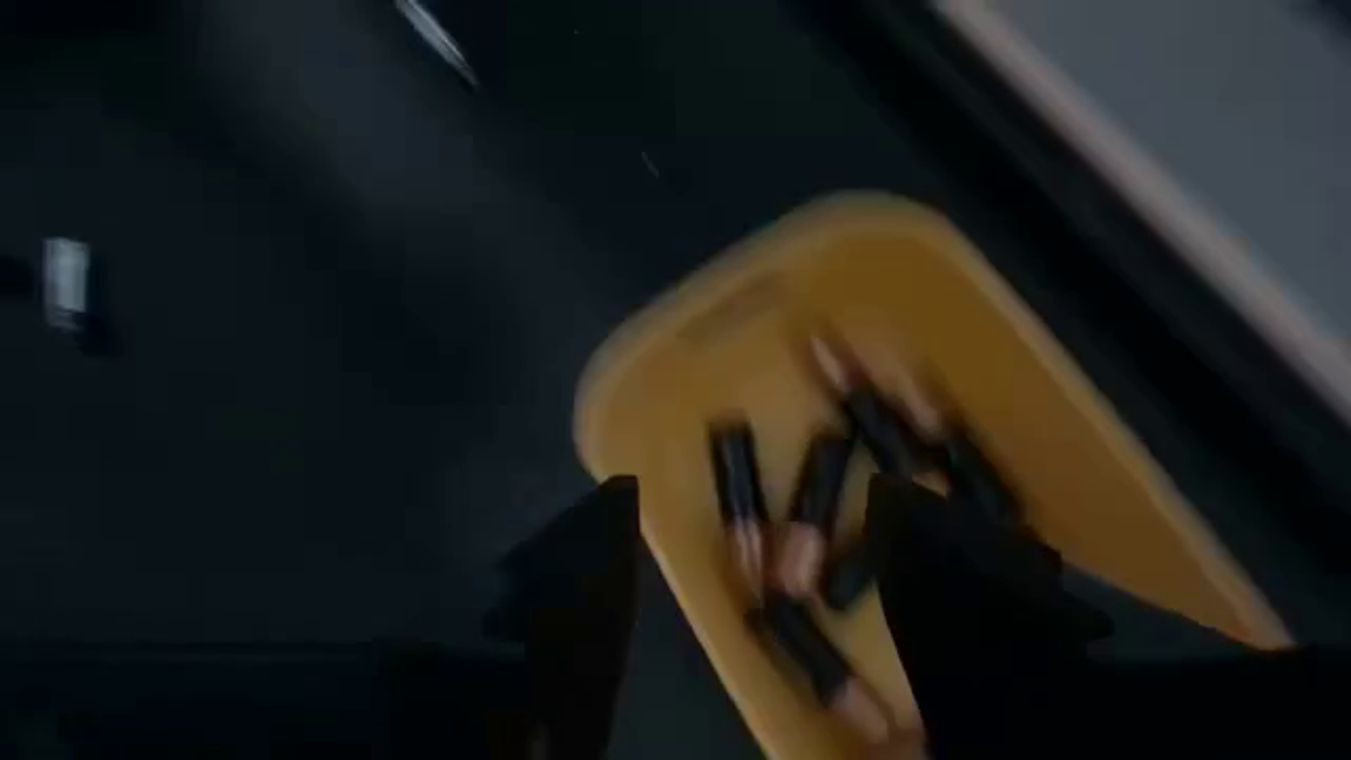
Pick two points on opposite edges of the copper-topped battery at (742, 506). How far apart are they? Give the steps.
True size ≈ 5.3 cm
Opposite edges: (727, 420), (758, 597)
Size in the image = √((758 - 727)² + (597 - 420)²) = 180 px
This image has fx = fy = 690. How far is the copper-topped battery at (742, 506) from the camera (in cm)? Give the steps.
Depth = focal length × true size / size in the image = 690 × 5.3 / 180 = 20.3 cm
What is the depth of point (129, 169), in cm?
28.7
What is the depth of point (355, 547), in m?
0.23
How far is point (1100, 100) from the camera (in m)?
0.22
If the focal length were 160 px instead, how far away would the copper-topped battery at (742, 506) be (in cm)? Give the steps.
Depth = focal length × true size / size in the image = 160 × 5.3 / 180 = 4.7 cm
